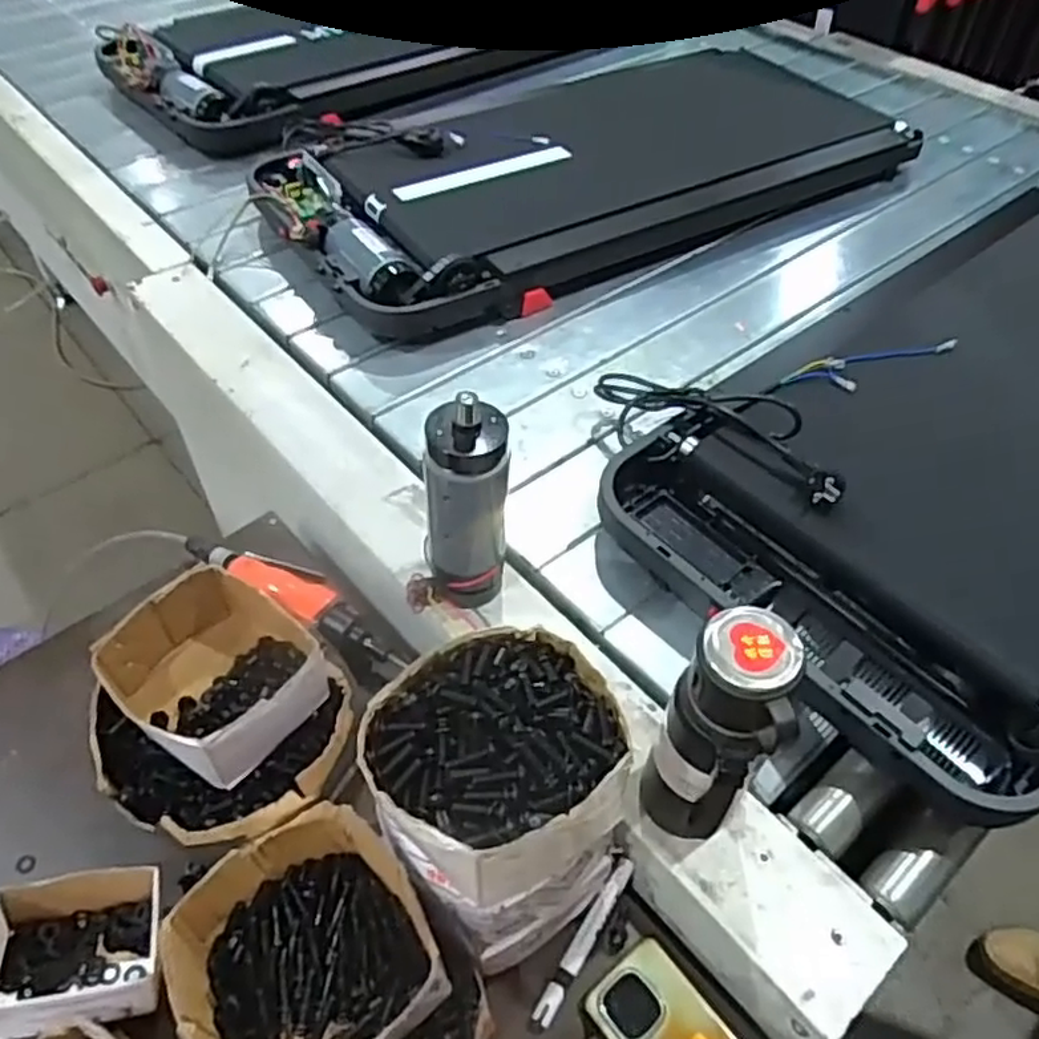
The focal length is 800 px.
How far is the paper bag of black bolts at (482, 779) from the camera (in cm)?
58.6
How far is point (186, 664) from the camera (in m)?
0.654
